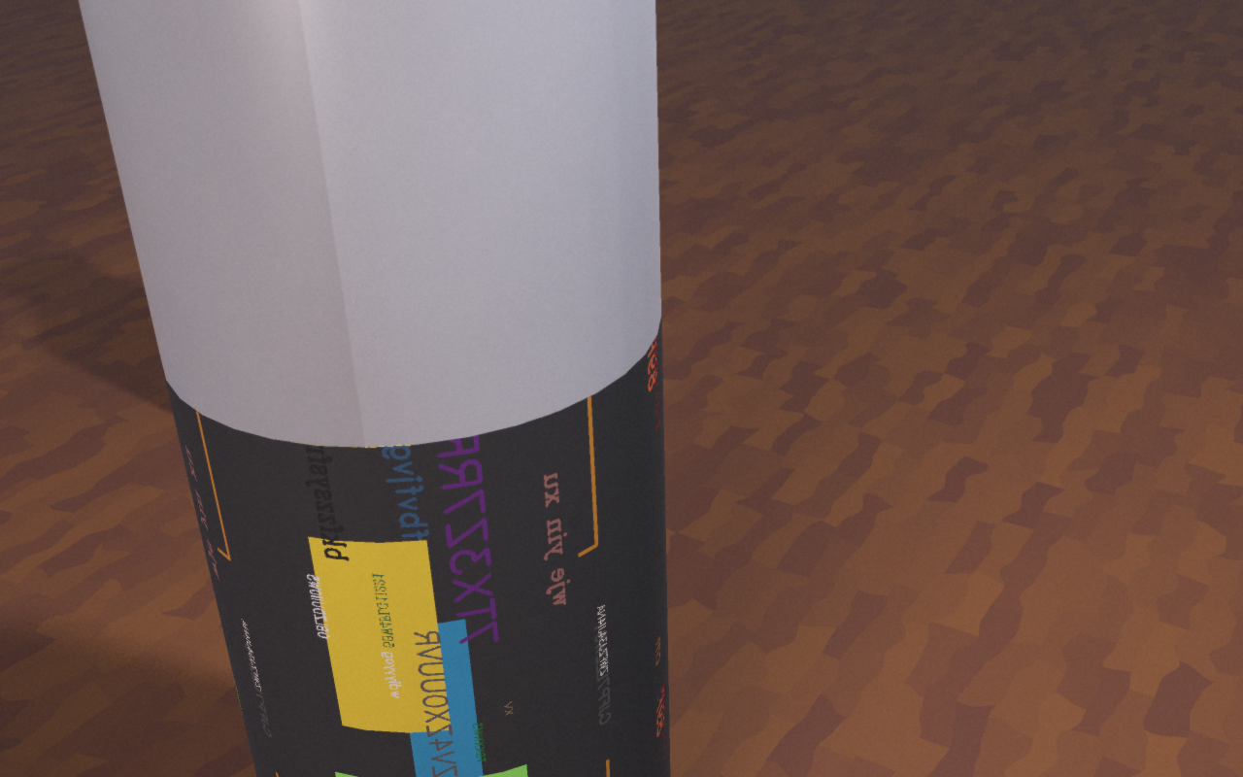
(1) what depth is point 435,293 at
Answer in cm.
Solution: 18
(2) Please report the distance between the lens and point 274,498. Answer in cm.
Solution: 20
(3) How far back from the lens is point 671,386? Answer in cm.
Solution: 53
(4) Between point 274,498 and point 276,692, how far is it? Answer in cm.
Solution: 5
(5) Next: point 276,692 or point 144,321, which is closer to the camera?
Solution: point 276,692
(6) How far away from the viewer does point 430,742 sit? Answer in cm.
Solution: 22
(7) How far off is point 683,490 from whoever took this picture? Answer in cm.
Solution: 46
